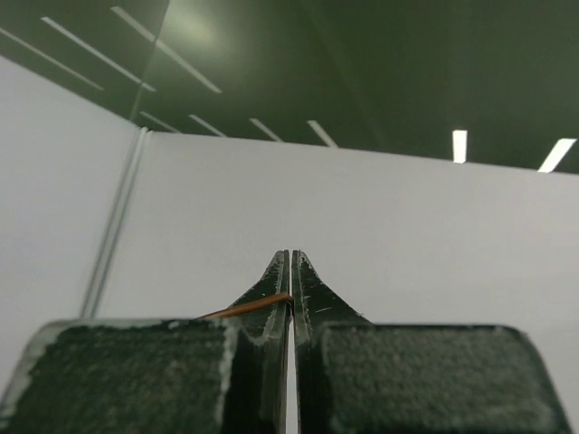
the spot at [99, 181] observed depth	780 mm.
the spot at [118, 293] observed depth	778 mm.
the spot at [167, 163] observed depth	791 mm.
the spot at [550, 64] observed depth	1544 mm.
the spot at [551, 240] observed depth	472 mm.
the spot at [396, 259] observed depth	551 mm.
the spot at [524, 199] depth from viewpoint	494 mm.
